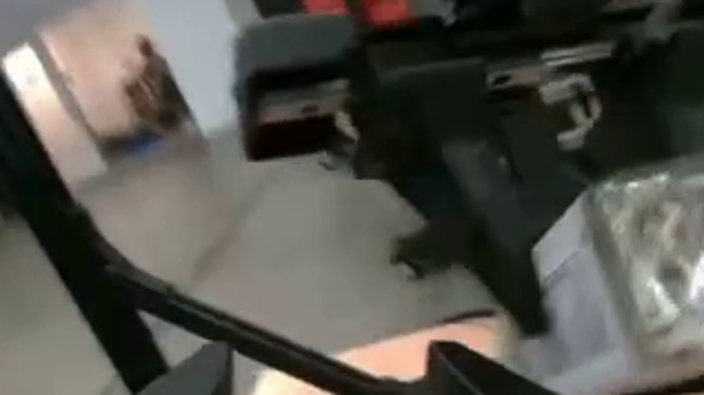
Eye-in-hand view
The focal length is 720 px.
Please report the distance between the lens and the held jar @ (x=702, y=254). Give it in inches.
Depth: 6.0 in.

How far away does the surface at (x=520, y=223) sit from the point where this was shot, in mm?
Roughly 196 mm.

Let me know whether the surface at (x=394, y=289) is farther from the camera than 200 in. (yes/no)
No

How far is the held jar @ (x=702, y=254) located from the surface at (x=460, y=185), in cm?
The distance is about 6.3 cm.

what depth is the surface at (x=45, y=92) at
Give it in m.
Estimated at 4.689 m.

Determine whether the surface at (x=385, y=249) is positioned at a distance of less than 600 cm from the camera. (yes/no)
Yes

